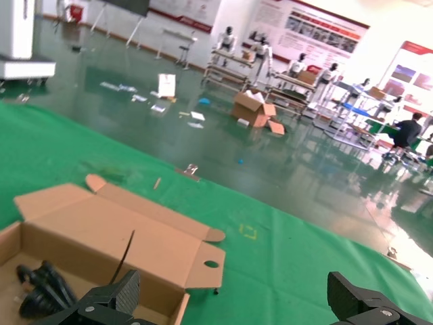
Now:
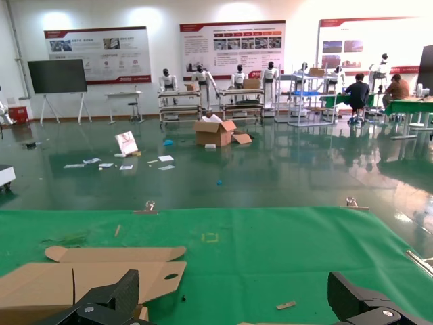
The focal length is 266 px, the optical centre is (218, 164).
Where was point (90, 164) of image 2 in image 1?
[125, 91]
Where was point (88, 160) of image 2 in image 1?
[124, 86]
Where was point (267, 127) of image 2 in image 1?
[302, 126]
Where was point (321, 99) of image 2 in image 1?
[367, 121]
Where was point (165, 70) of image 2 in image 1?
[229, 27]
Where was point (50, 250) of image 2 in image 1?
[91, 178]
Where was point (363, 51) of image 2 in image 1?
[430, 90]
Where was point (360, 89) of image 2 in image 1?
[411, 129]
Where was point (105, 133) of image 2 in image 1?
[146, 66]
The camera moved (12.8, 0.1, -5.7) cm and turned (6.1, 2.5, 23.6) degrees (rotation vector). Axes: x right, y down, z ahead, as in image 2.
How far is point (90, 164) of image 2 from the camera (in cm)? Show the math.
In image 1: (125, 91)
Lens distortion: small
Without the rotation = (125, 91) rotated by (-6.1, -2.5, -23.6) degrees = (98, 164)
Shift in x = 98 - 90 = 8 px, too small to triangulate
Depth by eye ≈ 409.1 cm
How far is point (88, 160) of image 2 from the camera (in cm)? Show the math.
In image 1: (124, 86)
Lens distortion: small
Without the rotation = (124, 86) rotated by (-6.1, -2.5, -23.6) degrees = (95, 160)
Shift in x = 95 - 88 = 7 px, too small to triangulate
Depth by eye ≈ 419.3 cm
